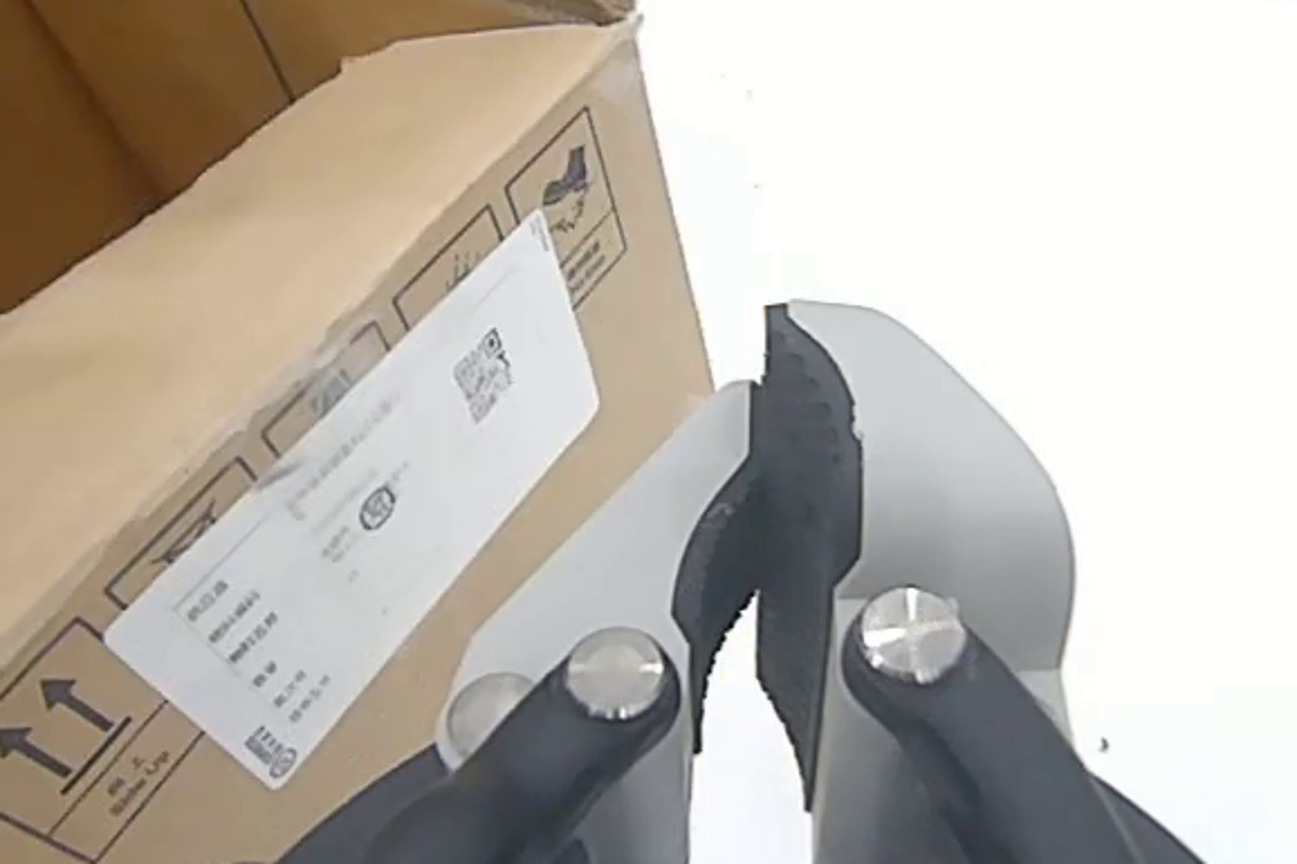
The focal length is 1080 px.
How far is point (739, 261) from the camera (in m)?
0.438
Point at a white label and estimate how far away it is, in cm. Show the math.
Location: (353, 508)
Opposite edges: (186, 714), (575, 325)
Span in pixels = √((575 - 186)² + (714 - 325)²) = 550 px
Real span ≈ 12.3 cm
Distance = focal length × real span / span in pixels = 1080 × 12.3 / 550 = 24.2 cm
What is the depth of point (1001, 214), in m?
0.439
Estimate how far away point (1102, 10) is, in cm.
51.8
